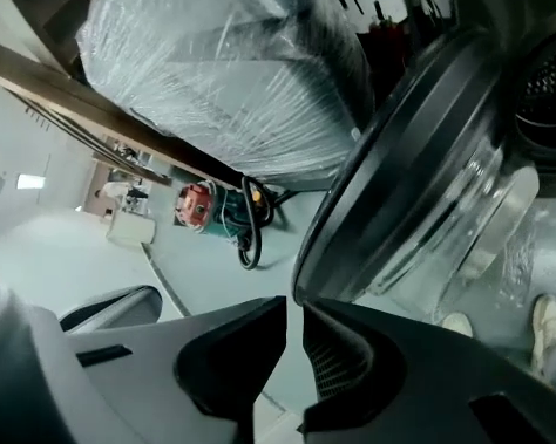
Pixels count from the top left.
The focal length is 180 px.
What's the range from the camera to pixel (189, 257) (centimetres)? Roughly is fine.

165 centimetres

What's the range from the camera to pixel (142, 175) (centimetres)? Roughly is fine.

222 centimetres

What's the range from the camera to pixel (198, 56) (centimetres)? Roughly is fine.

27 centimetres

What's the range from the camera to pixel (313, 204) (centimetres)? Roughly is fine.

91 centimetres

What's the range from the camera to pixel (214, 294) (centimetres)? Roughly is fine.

129 centimetres

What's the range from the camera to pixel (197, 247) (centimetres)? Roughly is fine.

157 centimetres

